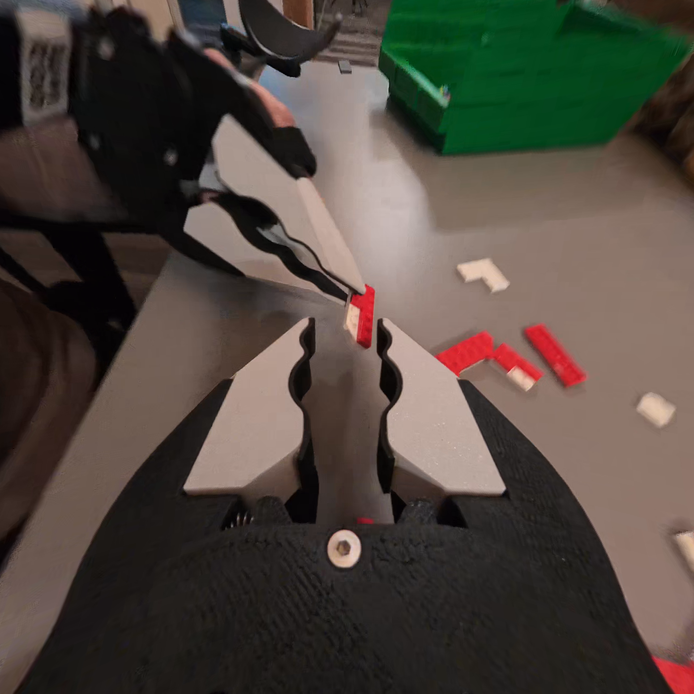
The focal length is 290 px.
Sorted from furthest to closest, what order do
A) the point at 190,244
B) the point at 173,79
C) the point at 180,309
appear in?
the point at 180,309
the point at 190,244
the point at 173,79

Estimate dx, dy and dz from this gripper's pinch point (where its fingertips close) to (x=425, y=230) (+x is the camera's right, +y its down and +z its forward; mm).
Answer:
(75, -98, 123)

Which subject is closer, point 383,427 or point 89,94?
point 383,427

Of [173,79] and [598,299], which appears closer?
[173,79]

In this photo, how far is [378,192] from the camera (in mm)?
303

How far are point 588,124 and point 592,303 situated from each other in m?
0.293

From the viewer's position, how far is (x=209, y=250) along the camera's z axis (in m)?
0.164

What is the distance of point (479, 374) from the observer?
19.9 cm

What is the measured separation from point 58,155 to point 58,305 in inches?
7.22

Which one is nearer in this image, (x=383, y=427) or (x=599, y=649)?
(x=599, y=649)

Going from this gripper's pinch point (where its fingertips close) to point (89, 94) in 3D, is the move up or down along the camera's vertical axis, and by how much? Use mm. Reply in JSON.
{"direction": "up", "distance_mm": 102}

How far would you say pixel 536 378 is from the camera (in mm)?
193

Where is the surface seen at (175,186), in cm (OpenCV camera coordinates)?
(-8.8, -8.2, 14.9)

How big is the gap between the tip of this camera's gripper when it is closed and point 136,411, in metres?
0.130

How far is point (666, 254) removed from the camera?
0.945ft

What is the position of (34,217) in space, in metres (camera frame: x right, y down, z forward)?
(-0.269, -0.111, 0.250)

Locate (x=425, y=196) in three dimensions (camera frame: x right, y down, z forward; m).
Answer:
(0.083, -0.159, 0.306)

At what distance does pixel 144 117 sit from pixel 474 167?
34.1 centimetres

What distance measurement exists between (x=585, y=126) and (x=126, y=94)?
0.499 metres

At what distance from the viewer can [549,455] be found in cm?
17.4

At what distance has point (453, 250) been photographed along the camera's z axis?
265 millimetres

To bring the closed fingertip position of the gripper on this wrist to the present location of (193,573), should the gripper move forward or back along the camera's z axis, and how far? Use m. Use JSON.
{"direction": "back", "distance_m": 0.106}

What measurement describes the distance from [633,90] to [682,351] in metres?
0.338

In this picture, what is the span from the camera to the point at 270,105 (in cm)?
15.9

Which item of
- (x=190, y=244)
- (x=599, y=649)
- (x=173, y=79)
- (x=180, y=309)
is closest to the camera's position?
(x=599, y=649)

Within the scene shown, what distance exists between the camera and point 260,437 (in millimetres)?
75

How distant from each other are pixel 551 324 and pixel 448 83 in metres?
0.455
